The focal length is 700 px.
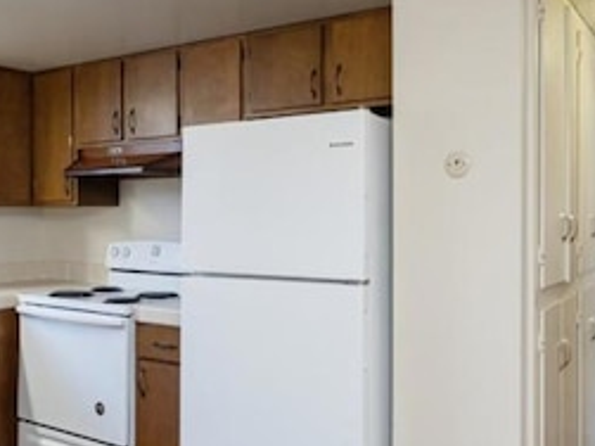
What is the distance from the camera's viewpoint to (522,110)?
81.0 inches

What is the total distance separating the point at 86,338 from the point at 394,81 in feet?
5.75

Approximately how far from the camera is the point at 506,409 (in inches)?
80.8

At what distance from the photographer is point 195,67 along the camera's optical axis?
10.4 feet

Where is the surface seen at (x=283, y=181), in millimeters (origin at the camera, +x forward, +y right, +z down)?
(2320, -50, -132)

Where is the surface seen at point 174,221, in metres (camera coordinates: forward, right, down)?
(3.74, -0.66, 0.00)

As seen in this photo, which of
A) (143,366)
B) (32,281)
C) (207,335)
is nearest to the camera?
(207,335)

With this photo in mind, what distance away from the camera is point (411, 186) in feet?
7.32

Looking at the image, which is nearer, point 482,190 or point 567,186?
point 482,190

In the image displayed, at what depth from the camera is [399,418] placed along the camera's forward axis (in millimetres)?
2242

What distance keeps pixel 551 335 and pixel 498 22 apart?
3.24 feet

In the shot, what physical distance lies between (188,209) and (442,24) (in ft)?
3.48

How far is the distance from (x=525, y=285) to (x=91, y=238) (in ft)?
9.15

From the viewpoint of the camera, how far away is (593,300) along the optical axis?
3140mm

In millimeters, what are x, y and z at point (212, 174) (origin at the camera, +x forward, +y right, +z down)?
(2485, -305, -167)

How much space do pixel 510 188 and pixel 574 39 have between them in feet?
3.14

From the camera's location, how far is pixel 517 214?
2046mm

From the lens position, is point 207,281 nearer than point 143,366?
Yes

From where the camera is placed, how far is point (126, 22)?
2.90 meters

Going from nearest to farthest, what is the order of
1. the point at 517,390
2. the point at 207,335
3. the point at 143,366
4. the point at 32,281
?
1. the point at 517,390
2. the point at 207,335
3. the point at 143,366
4. the point at 32,281

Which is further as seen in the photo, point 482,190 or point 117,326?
point 117,326

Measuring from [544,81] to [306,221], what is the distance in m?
0.84

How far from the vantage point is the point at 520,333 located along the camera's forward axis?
2.03 metres
